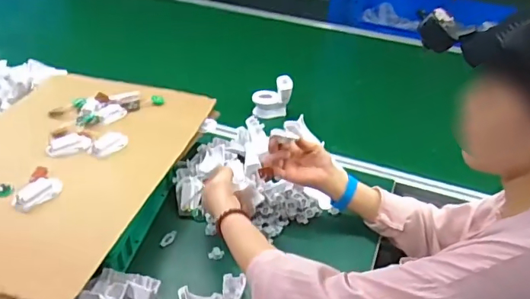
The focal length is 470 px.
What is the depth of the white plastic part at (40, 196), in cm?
81.0
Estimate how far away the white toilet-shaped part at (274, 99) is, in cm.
126.1
